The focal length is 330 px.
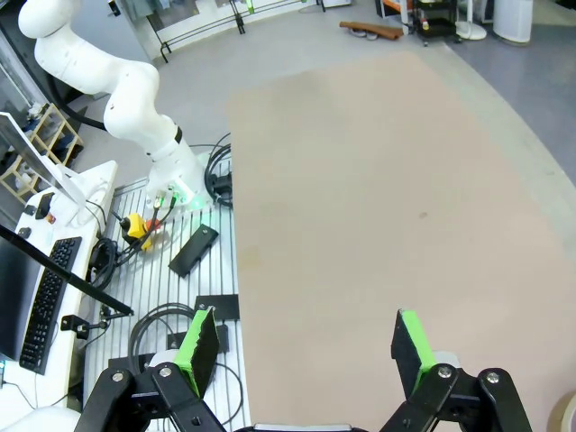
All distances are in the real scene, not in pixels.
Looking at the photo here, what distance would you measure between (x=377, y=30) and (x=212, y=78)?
1.645m

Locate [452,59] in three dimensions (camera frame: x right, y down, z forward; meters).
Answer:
(1.373, -1.319, 2.289)

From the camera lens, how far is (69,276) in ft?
1.683

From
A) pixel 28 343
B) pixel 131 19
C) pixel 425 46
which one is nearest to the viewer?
pixel 28 343

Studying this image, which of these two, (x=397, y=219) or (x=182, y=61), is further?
(x=182, y=61)

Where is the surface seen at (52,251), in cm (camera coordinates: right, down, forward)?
(-78.2, 11.1, 88.4)

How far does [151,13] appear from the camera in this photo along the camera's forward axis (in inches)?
122.97

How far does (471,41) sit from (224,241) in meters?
3.030

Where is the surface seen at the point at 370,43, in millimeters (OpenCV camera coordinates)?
(752, -1591, 2666)

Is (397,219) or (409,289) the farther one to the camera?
(397,219)

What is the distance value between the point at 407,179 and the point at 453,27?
279.1 centimetres

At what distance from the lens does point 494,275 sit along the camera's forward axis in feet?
1.503

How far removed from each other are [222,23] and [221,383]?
418.4 cm

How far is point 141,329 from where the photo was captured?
2.298 ft

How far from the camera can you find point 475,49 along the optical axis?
233.9 centimetres

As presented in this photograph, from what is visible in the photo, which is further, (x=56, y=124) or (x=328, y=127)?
(x=56, y=124)

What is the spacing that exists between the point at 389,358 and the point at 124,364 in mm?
610

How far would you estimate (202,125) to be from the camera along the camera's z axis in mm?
2489

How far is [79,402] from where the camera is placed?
64.2cm

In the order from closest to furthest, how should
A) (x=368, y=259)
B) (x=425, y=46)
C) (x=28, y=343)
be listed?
(x=368, y=259) → (x=28, y=343) → (x=425, y=46)

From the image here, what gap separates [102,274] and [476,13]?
3961 millimetres

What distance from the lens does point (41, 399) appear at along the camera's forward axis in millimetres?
579

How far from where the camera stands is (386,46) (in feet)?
8.478
